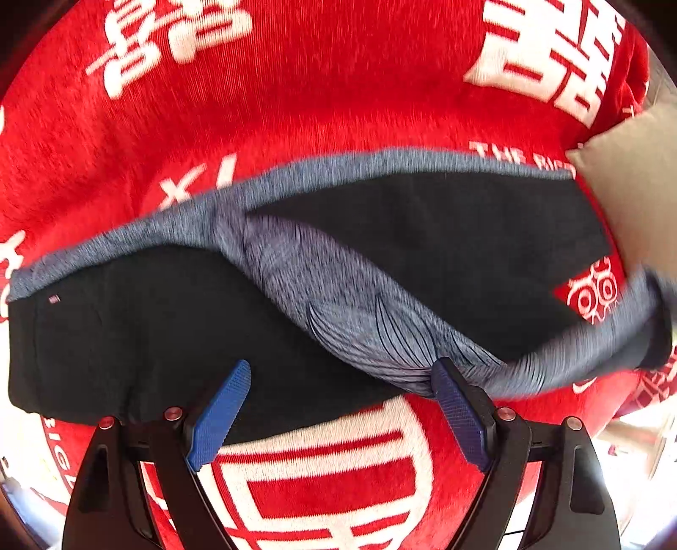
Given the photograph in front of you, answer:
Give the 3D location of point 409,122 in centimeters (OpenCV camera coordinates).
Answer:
(7.5, -17.8, 23.4)

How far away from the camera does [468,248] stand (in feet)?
0.623

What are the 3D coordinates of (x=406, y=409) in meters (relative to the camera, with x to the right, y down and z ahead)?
(0.048, 0.087, 0.169)

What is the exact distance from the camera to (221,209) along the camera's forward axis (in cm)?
17.9

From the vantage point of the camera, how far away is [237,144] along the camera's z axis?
0.221 meters

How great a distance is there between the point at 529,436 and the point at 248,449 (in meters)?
0.184

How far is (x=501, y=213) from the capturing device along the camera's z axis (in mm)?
205

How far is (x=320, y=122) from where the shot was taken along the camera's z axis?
229mm

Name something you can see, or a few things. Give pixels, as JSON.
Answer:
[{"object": "red blanket", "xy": [295, 85]}, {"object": "beige cushion", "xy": [635, 190]}]

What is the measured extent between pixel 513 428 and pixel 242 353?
157mm

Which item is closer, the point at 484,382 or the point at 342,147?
the point at 484,382

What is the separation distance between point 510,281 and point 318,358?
16.1 cm

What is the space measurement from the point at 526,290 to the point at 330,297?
0.162 m

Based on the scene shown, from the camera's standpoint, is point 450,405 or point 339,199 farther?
point 339,199

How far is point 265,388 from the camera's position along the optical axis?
158 millimetres

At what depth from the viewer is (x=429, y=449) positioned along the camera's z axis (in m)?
0.161

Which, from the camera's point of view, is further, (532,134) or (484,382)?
(532,134)

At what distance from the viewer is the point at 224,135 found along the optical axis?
0.219 meters
